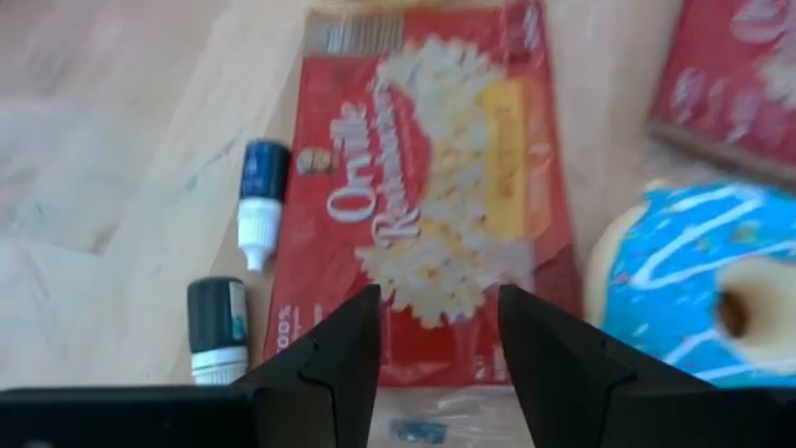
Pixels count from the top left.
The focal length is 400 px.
Within 0.03 meters, is the end effector aimed at the red popcorn packet @ (427, 200)? True or false?
True.
Can you tell how far the red popcorn packet @ (427, 200) is from the camera? (in m) Just the number.
0.137
